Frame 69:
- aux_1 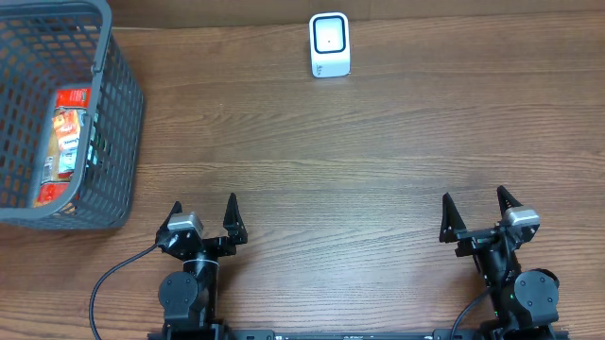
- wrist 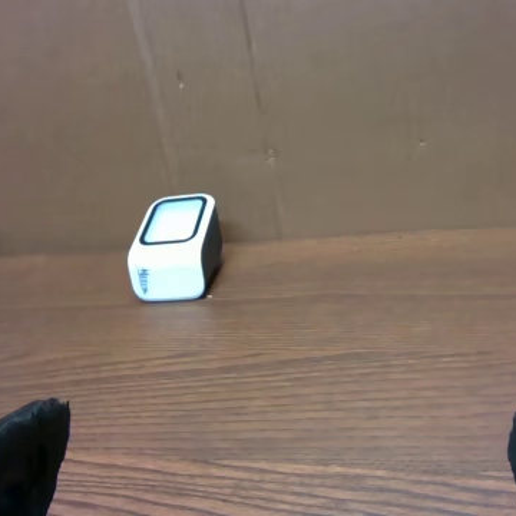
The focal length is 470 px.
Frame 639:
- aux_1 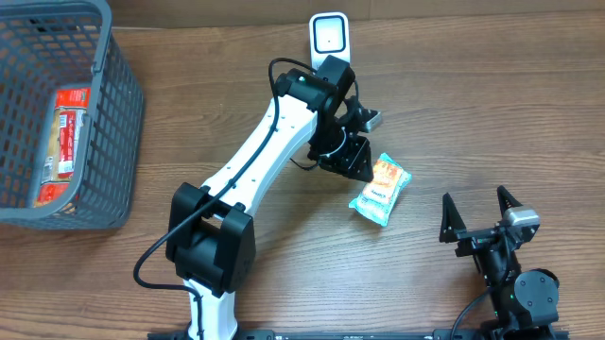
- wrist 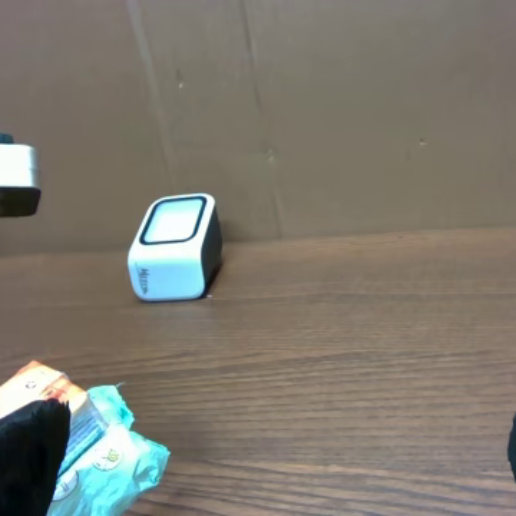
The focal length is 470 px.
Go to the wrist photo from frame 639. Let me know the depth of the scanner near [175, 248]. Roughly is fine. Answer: Roughly 52 centimetres.
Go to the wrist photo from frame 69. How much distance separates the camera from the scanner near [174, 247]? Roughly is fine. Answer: The depth is 52 centimetres.
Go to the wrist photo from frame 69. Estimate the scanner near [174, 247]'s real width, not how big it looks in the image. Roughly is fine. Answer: Somewhere near 11 centimetres.
